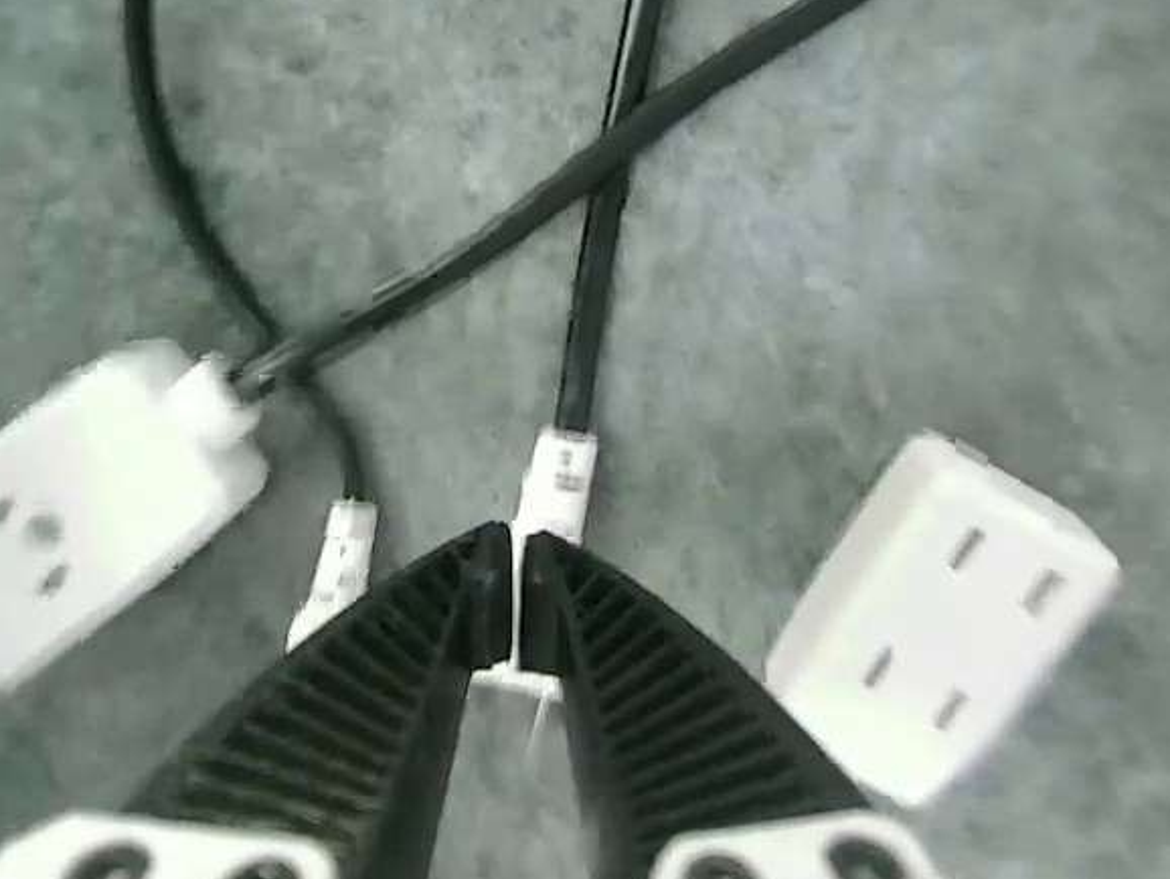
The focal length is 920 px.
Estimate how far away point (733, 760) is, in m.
0.09
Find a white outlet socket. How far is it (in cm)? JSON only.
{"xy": [81, 497], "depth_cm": 14.0}
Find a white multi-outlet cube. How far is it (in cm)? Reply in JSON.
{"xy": [944, 622], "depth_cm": 13.9}
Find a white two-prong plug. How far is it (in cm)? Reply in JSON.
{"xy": [553, 476], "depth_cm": 15.7}
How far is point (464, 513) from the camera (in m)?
0.16
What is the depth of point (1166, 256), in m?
0.16
